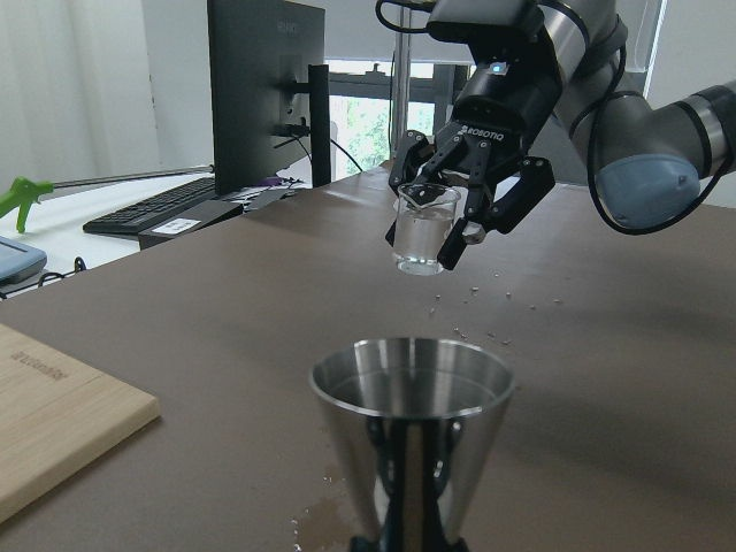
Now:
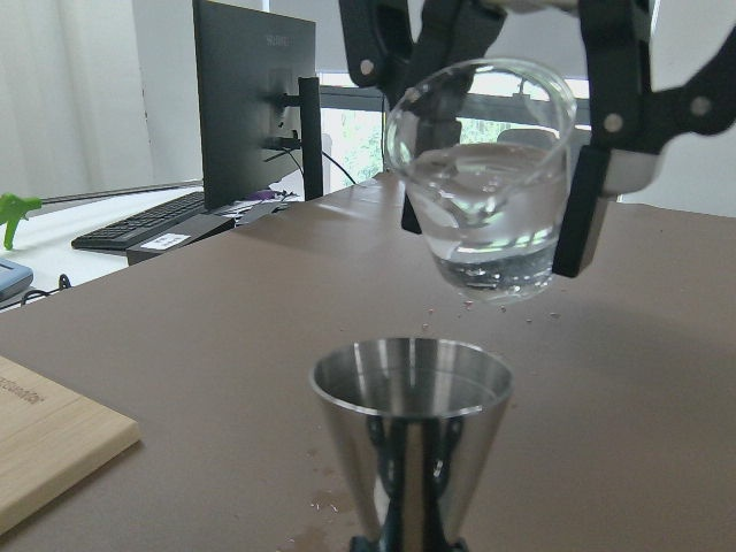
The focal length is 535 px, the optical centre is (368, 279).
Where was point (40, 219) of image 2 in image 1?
[52, 202]
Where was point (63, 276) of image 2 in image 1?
[78, 259]
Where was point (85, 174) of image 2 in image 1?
[92, 158]
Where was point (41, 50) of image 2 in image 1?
[49, 33]
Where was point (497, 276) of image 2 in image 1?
moved
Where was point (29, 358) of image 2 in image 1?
[49, 337]
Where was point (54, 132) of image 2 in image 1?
[62, 117]
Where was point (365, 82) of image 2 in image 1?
moved
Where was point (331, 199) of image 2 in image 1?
[339, 186]
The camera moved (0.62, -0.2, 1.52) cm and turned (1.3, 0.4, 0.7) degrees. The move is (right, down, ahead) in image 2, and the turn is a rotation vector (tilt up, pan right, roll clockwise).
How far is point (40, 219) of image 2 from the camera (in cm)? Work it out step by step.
In image 1: (52, 202)
Lens distortion: small
Without the rotation = (52, 202) rotated by (-1.3, -0.4, -0.7) degrees = (47, 218)
Parallax in x = 47 - 40 = 7 px, too small to triangulate
Depth ≈ 127.1 cm
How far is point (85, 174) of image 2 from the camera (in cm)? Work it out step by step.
In image 1: (92, 158)
Lens distortion: small
Without the rotation = (92, 158) rotated by (-1.3, -0.4, -0.7) degrees = (87, 174)
Parallax in x = 87 - 85 = 2 px, too small to triangulate
Depth ≈ 244.8 cm
